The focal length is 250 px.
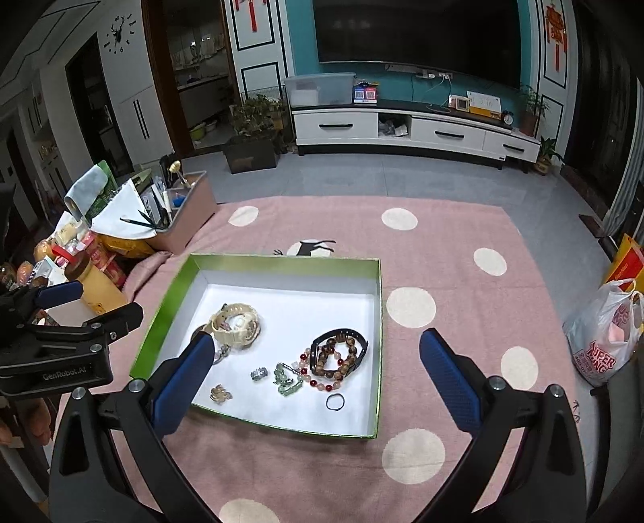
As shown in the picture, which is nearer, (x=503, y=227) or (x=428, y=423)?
(x=428, y=423)

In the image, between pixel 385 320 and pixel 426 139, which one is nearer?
pixel 385 320

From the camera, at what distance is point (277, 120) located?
1.69 metres

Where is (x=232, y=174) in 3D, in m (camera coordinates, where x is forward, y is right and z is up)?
(1.736, -0.659, 0.661)

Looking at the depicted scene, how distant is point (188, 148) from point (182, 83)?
1422mm

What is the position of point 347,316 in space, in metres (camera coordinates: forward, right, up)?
(0.328, 0.039, -0.074)

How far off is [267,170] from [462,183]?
53.92 inches

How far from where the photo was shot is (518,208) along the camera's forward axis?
1183mm

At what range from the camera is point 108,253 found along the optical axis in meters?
0.38

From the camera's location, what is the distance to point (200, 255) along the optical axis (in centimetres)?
33.6

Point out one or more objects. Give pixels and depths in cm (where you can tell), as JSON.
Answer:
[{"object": "small dark ring", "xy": [335, 401]}, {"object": "pink dotted cloth", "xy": [463, 282], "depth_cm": 34.6}, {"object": "green jade pendant", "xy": [288, 382], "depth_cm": 26.8}, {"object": "brown bead bracelet", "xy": [336, 356]}]

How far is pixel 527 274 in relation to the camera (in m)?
0.34

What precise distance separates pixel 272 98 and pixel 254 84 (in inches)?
8.31

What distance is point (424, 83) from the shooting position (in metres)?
1.44

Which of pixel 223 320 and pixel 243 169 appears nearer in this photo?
pixel 223 320

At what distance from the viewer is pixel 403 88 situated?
1.52 meters

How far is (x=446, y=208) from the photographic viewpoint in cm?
47.5

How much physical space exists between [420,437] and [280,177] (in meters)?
1.63
